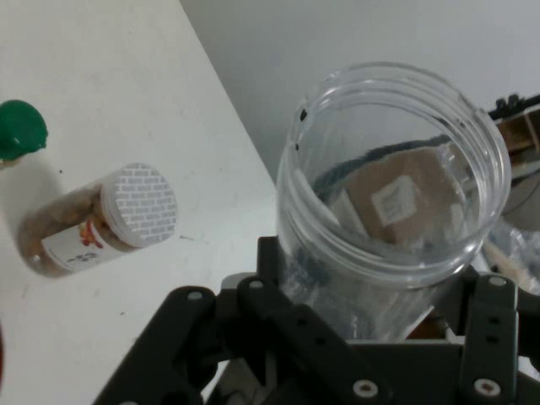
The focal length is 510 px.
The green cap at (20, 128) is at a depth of 13 inches.
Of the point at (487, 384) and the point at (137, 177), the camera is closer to the point at (487, 384).
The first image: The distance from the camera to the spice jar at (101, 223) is 15 inches.
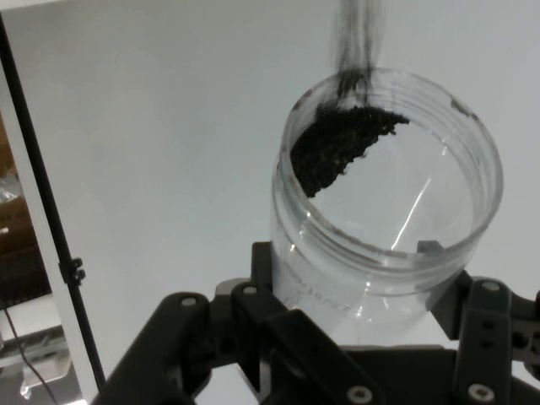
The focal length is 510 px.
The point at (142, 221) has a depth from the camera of 38 inches.
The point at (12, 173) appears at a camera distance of 43 inches.
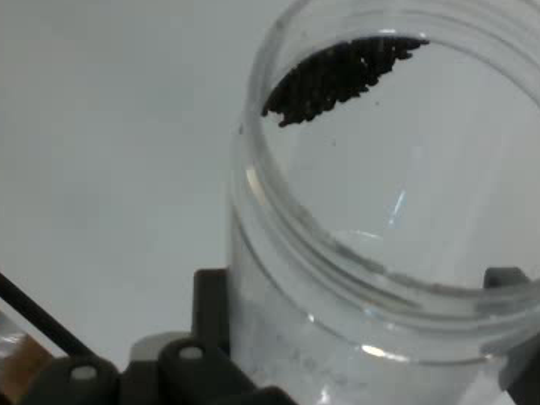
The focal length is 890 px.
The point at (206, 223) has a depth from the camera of 40 inches.
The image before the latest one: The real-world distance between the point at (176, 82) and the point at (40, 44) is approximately 10 inches.
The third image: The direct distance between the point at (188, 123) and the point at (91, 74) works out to 5 inches.
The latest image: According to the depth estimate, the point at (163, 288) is 41 inches from the camera.
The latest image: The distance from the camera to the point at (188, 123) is 39 inches.
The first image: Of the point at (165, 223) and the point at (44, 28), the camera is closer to the point at (165, 223).
